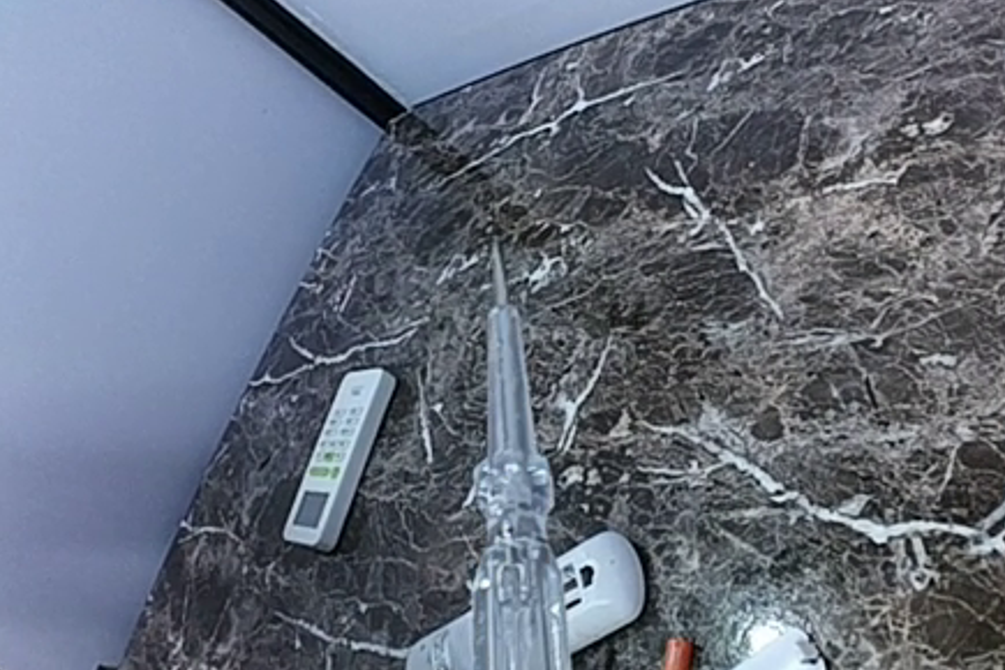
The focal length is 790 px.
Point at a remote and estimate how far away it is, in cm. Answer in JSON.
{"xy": [343, 449], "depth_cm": 54.2}
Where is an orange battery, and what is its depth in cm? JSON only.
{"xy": [680, 650], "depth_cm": 29.3}
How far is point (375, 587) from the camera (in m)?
0.460
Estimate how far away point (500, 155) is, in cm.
65.2
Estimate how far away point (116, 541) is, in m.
0.719
